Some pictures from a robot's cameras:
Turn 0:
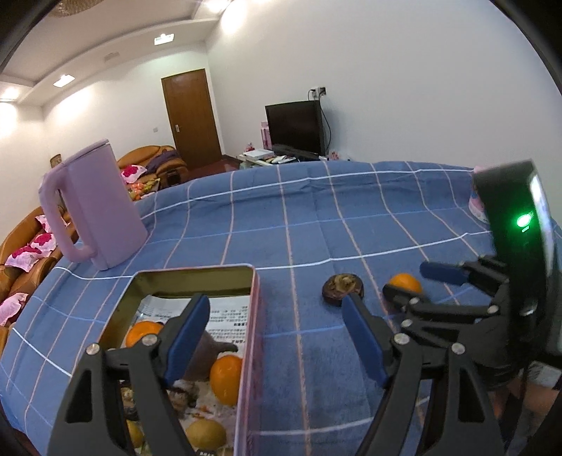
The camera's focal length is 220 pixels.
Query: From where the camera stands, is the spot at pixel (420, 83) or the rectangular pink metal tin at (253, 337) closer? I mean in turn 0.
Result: the rectangular pink metal tin at (253, 337)
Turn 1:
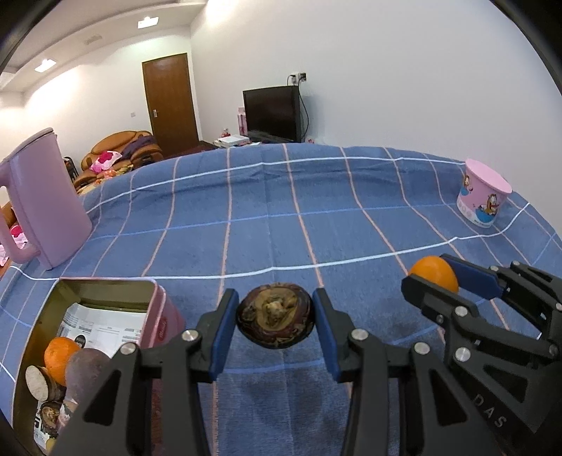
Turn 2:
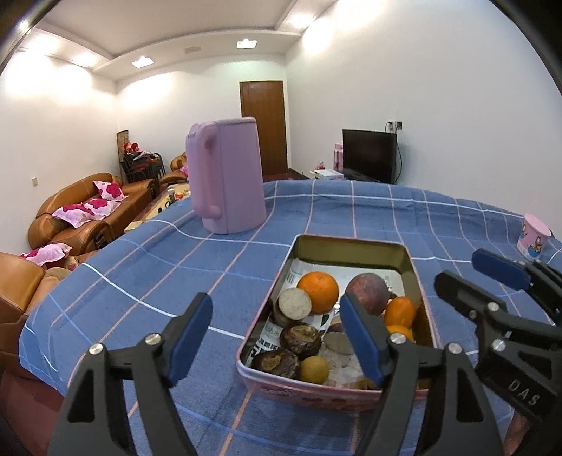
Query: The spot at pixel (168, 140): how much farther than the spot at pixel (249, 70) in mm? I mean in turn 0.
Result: around 1369 mm
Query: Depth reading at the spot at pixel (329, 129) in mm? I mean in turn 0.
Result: around 1475 mm
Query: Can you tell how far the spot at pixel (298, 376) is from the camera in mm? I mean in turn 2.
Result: around 133 mm
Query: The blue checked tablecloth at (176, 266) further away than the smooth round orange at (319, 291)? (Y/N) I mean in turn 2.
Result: Y
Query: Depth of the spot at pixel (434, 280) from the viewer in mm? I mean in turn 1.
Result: around 103 mm
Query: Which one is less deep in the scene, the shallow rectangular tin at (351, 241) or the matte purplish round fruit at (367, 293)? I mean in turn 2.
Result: the matte purplish round fruit
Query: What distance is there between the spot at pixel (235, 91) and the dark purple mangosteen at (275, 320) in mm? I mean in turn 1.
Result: around 2748 mm
